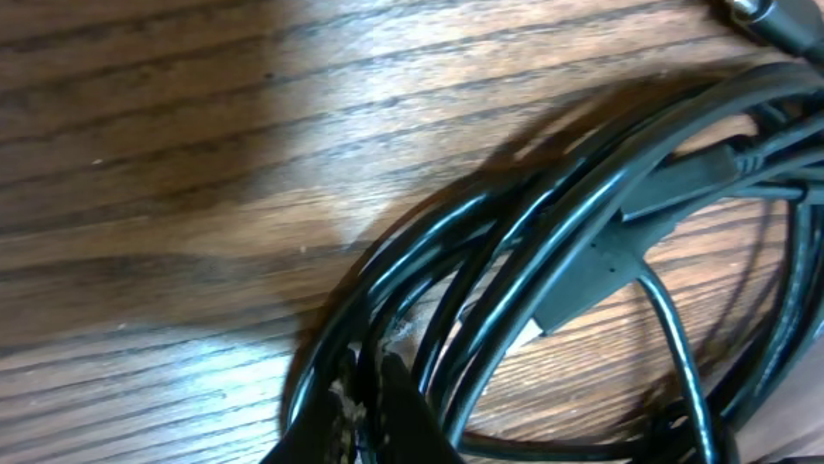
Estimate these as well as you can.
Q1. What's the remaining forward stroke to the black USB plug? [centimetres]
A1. About 2.9 centimeters along the axis.

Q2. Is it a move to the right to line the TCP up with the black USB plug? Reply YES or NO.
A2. YES

